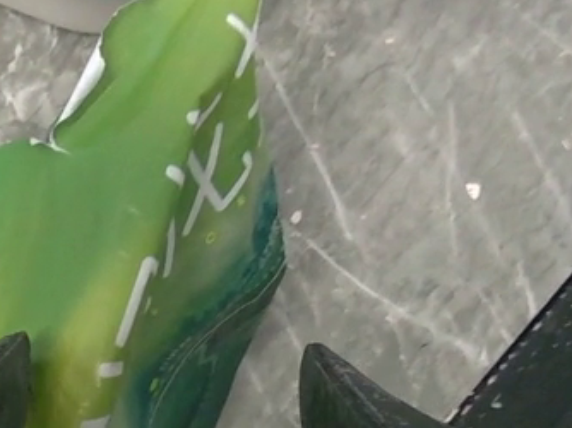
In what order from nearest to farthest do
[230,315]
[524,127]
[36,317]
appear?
[36,317], [230,315], [524,127]

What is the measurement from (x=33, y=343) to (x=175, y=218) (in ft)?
0.154

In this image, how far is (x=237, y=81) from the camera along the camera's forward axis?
18.1 centimetres

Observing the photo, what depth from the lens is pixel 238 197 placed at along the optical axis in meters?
0.200

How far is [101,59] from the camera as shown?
16.6 centimetres

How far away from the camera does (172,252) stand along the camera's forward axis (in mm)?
177

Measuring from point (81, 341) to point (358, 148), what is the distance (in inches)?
10.97

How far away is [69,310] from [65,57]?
267 millimetres

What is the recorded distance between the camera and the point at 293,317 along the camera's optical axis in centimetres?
36.1

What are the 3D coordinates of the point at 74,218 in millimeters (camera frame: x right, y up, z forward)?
(-50, -1, 154)

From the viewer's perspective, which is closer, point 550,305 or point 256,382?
point 256,382

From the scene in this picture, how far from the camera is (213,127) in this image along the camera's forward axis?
0.177 m

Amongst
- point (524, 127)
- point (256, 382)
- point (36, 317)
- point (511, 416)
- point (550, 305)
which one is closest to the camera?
point (36, 317)

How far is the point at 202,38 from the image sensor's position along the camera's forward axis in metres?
0.174

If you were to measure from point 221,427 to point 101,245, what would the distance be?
21.1 cm

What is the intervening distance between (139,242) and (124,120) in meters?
0.032

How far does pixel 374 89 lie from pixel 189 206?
0.257 meters

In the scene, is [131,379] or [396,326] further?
[396,326]

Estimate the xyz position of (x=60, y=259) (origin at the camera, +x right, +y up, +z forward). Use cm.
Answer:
(-5.2, -1.0, 15.1)

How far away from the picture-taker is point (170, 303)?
0.192 meters

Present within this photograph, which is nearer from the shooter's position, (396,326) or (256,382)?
(256,382)

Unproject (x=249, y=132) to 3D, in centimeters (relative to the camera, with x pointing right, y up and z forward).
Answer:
(-1.1, 2.3, 19.5)

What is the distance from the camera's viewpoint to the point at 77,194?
0.512 ft
